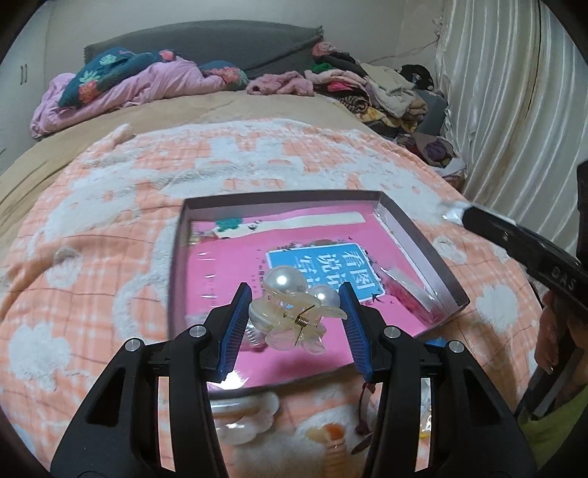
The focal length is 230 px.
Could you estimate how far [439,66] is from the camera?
3.886ft

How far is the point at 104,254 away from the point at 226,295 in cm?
17.2

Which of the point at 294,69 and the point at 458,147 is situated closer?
the point at 458,147

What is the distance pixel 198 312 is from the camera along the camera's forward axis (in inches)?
7.68

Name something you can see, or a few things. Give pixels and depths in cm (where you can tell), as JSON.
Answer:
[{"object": "peach-and-white checked fleece blanket", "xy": [91, 228]}, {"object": "pale shell-like clip", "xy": [238, 416], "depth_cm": 11.7}, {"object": "pink floor", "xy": [229, 266], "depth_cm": 24.1}]

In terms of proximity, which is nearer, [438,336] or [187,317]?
[187,317]

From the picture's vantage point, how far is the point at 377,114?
1.416 metres

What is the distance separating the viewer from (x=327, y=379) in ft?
0.550

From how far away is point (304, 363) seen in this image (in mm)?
176

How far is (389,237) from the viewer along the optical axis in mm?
321

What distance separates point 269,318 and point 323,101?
1.388m

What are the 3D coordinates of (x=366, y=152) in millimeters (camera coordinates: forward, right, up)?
(588, 206, 231)

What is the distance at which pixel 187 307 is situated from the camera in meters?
0.195

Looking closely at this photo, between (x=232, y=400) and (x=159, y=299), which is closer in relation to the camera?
(x=232, y=400)

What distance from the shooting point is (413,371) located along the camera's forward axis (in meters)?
0.051

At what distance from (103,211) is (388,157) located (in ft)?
2.264

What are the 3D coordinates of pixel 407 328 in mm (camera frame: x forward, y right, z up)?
(209, 124, -102)

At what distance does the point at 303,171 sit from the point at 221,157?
0.174 meters
